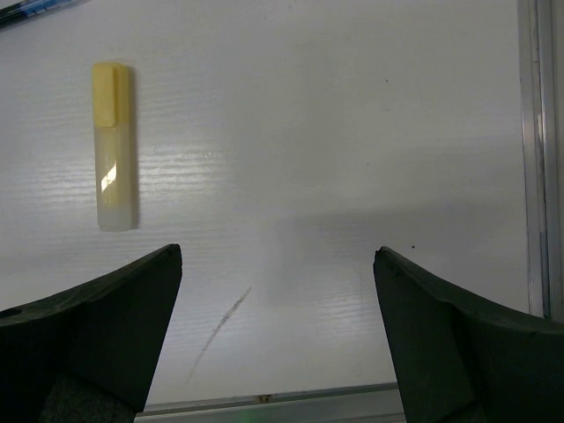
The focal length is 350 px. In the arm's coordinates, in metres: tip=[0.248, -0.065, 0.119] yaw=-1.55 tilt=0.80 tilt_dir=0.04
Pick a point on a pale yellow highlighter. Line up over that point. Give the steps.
Pale yellow highlighter: pixel (113, 145)
Where the gripper would land: (284, 224)
Offset right in the image ~ -0.120 m
Offset up in the image ~ 0.057 m
Image right, in the arm's axes = (cos(yaw), sin(yaw)) = (cos(-1.55), sin(-1.55)) = (0.021, -1.000)
Image up, in the arm's axes = (-sin(yaw), cos(yaw)) = (1.000, 0.021)
Move = offset right * image right + offset up * image up = -0.120 * (0.021, -1.000) + 0.057 * (1.000, 0.021) = (0.054, 0.121) m
New position = tip + move = (0.248, -0.065) + (0.054, 0.121) = (0.302, 0.056) m
Distance to move = sqrt(0.054**2 + 0.121**2) = 0.133 m
Lined up before moving (within 0.02 m)? 0.133 >= 0.02, so no
